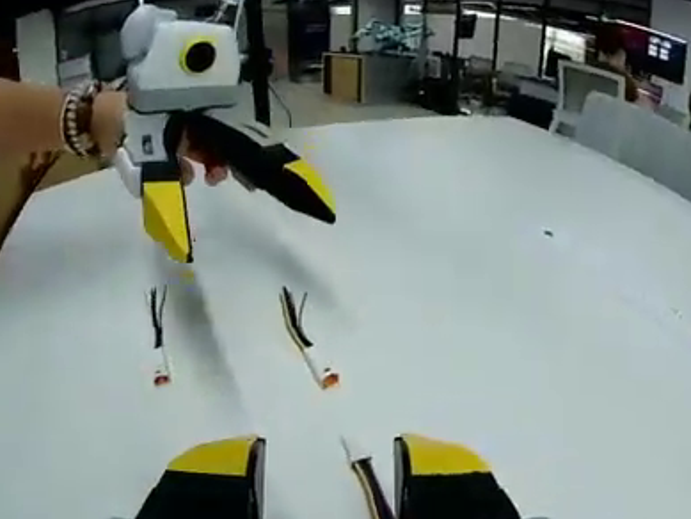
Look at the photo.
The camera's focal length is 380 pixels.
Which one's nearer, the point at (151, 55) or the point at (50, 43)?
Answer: The point at (151, 55), I think.
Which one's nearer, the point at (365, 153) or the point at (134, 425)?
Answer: The point at (134, 425), I think.
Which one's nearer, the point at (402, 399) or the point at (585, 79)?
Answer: The point at (402, 399), I think.
